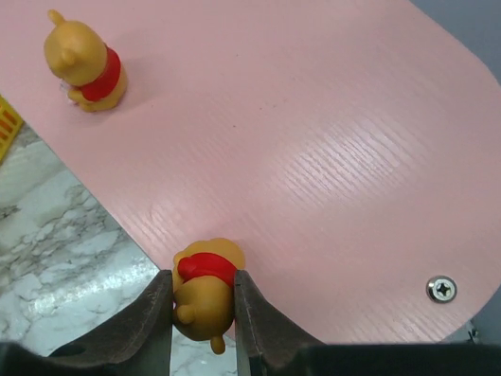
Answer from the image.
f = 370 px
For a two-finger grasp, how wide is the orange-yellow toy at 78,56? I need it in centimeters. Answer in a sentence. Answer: The physical width of the orange-yellow toy at 78,56 comes out to 2.5 centimeters.
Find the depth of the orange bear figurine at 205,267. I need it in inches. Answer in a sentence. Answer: From the viewpoint of this photo, the orange bear figurine at 205,267 is 5.7 inches away.
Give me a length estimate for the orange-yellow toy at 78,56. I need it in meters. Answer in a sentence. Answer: In the real world, the longest dimension of the orange-yellow toy at 78,56 is about 0.044 meters.
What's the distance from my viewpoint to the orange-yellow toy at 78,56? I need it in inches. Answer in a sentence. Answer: The orange-yellow toy at 78,56 has a depth from the camera of 6.1 inches.
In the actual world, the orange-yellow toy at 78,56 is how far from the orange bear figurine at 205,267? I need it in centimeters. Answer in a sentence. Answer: A straight line from the orange-yellow toy at 78,56 to the orange bear figurine at 205,267 would be 10.4 centimeters long.
